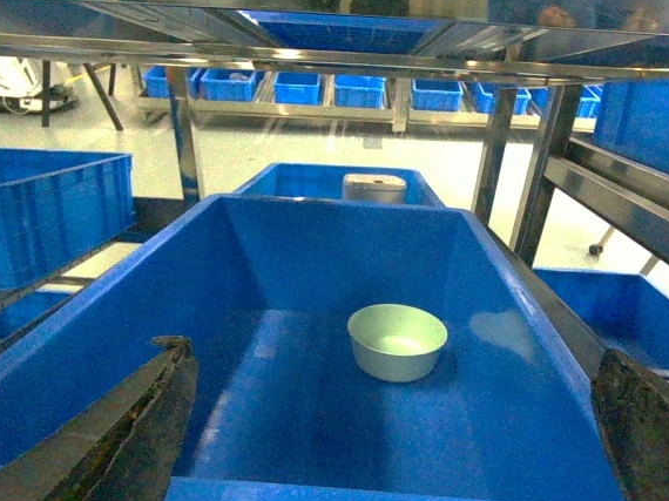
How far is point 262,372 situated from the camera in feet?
1.811

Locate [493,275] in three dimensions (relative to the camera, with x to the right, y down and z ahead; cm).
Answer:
(15.4, 2.4, 45.1)

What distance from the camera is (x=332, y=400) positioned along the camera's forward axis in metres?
0.507

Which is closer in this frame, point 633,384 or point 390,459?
point 633,384

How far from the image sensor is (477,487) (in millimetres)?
403

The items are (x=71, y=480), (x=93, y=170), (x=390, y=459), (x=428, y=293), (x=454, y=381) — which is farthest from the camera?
(x=93, y=170)

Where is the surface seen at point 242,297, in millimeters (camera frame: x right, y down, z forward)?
(-133, 68, 690)

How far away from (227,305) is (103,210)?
0.489m

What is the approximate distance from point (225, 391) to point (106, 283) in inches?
7.96

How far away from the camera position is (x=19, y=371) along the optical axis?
10.81 inches

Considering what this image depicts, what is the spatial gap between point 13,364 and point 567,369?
1.093 feet

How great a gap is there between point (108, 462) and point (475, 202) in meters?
1.030

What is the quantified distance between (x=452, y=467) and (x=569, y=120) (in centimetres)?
73.2

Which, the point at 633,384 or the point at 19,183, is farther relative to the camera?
the point at 19,183

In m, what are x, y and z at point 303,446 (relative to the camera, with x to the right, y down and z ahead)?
(-0.029, 0.186, 0.447)

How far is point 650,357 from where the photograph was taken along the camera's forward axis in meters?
1.174

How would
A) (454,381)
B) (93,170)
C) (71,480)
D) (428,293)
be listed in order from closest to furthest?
(71,480) → (454,381) → (428,293) → (93,170)

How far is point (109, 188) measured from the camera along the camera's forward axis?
3.284 ft

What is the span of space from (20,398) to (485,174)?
916 millimetres

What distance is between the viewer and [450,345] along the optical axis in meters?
0.602

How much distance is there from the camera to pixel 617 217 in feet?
2.199

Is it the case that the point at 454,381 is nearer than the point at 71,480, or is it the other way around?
the point at 71,480

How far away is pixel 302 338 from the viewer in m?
0.625
